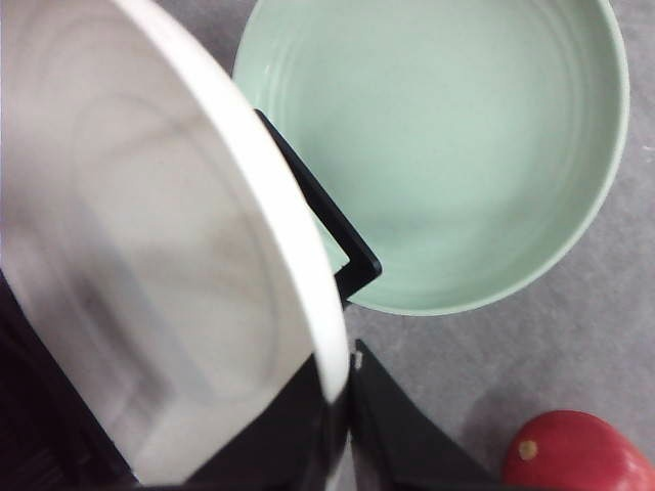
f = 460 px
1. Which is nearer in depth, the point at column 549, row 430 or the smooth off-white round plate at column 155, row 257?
the smooth off-white round plate at column 155, row 257
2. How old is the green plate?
I can't tell the green plate's age from a photo.
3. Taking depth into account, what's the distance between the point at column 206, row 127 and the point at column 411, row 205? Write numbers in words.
six inches
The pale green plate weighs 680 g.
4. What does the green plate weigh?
680 g
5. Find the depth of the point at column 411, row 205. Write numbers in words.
ten inches
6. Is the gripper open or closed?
Closed on a dish's rim
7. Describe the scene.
A round off-white dish fills the left side, with its rim at the dark gripper. A pale green round plate lies on a grey surface at the upper right, with part of a black object near its edge. A shiny red rounded object is partly visible in the lower right corner.
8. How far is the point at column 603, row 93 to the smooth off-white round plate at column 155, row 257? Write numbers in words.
eight inches
